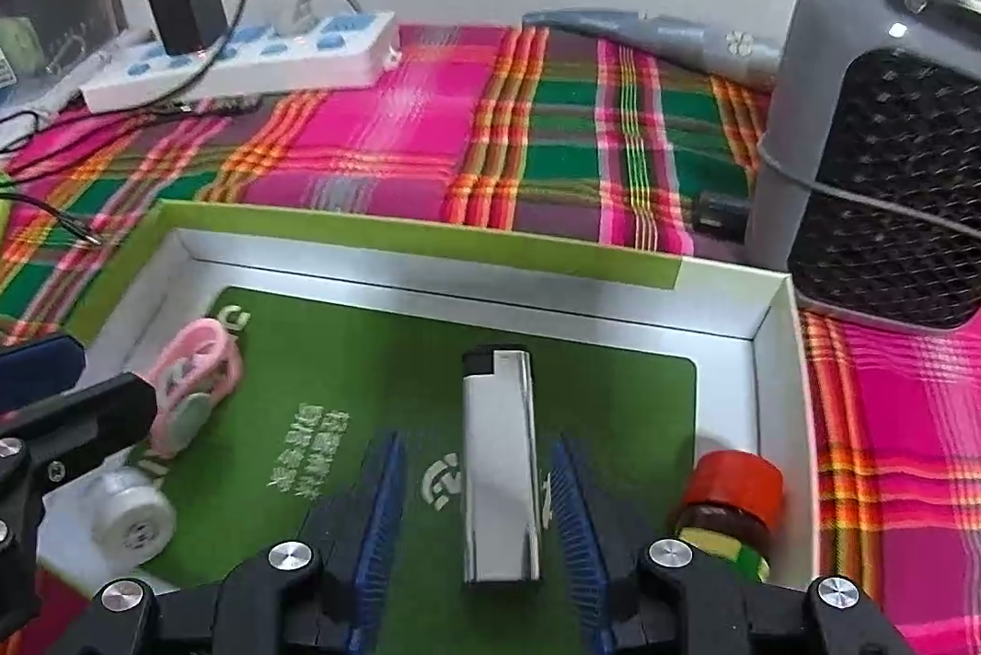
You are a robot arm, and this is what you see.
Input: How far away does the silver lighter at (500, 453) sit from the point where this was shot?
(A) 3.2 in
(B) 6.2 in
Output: (B) 6.2 in
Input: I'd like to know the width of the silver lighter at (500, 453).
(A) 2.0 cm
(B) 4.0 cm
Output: (A) 2.0 cm
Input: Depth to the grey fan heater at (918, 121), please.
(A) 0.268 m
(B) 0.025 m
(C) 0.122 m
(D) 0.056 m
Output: (C) 0.122 m
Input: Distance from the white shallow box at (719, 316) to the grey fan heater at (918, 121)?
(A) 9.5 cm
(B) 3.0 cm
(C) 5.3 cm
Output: (A) 9.5 cm
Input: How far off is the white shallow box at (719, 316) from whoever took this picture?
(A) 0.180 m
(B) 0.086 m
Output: (A) 0.180 m
